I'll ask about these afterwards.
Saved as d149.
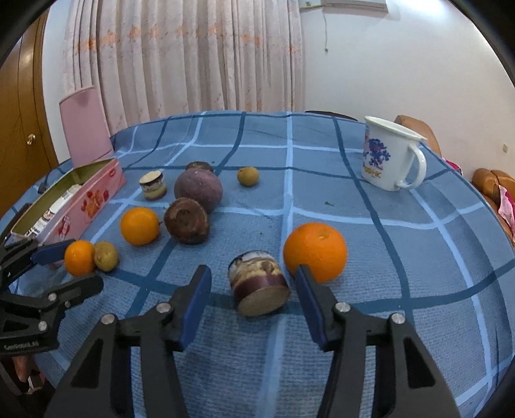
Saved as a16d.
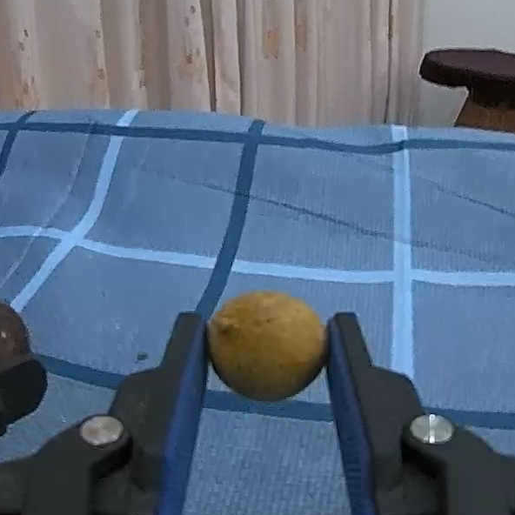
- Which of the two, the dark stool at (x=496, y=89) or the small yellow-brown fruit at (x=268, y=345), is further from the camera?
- The dark stool.
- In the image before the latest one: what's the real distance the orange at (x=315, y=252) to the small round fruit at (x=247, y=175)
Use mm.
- 146 millimetres.
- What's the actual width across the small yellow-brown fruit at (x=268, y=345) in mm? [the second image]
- 25 millimetres.
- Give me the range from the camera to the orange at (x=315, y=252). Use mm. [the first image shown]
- 119 millimetres.
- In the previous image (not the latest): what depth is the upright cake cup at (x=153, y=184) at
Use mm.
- 221 millimetres.
